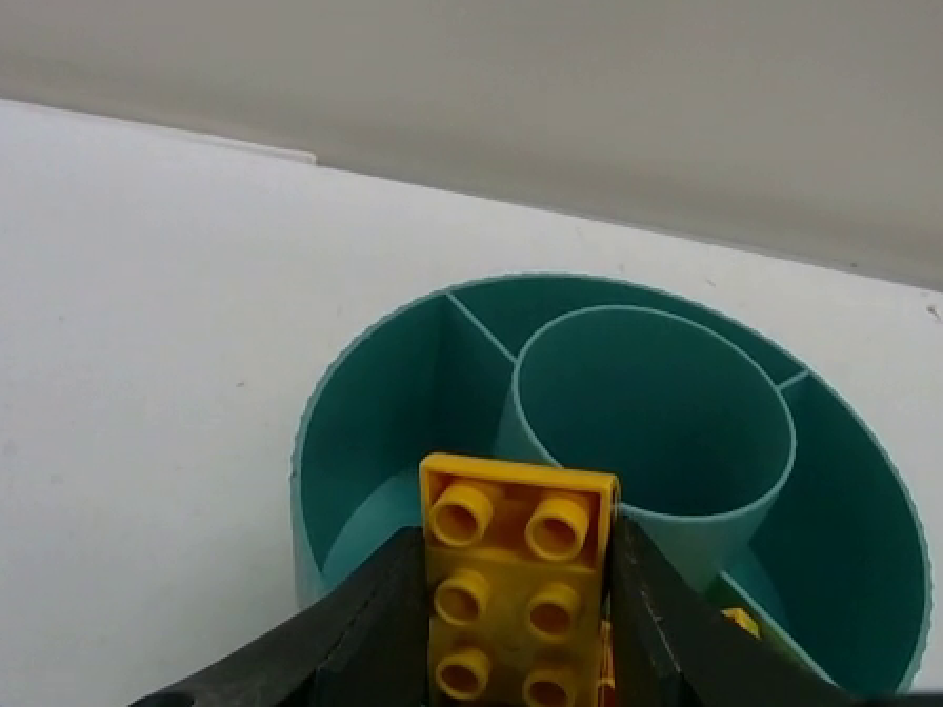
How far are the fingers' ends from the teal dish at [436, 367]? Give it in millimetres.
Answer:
103
